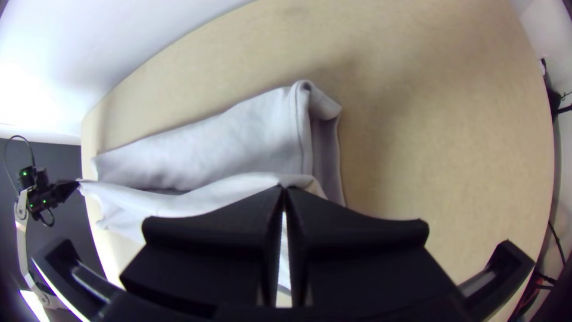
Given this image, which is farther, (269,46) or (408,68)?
(269,46)

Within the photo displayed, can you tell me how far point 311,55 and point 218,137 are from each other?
0.12 meters

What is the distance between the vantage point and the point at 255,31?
21.0cm

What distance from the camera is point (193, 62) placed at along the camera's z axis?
243 mm

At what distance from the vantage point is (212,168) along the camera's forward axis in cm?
18.6

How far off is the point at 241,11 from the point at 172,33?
0.15 m

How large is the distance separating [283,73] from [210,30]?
0.450 feet

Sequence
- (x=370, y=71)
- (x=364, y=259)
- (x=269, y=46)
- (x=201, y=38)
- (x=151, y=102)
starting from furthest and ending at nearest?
1. (x=151, y=102)
2. (x=201, y=38)
3. (x=269, y=46)
4. (x=370, y=71)
5. (x=364, y=259)

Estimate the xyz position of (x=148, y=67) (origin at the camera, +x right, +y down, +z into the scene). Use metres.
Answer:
(-0.246, -0.123, 0.293)

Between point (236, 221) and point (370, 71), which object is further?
point (370, 71)

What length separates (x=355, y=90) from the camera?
0.17 meters

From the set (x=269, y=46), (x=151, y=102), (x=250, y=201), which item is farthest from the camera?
(x=151, y=102)

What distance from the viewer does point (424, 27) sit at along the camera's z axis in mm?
143

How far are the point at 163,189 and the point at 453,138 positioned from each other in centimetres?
32.5

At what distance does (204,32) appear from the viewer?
0.24m

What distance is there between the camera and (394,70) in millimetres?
155

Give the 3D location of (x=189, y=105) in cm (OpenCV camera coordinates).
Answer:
(-12.1, -3.8, 23.9)

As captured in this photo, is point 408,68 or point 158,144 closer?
point 408,68

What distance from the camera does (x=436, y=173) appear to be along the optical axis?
13.7 centimetres

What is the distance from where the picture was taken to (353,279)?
0.03 meters

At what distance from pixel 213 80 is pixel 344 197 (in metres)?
0.19

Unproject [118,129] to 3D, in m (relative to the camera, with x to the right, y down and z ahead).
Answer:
(-0.353, -0.015, 0.328)

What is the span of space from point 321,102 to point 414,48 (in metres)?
0.11
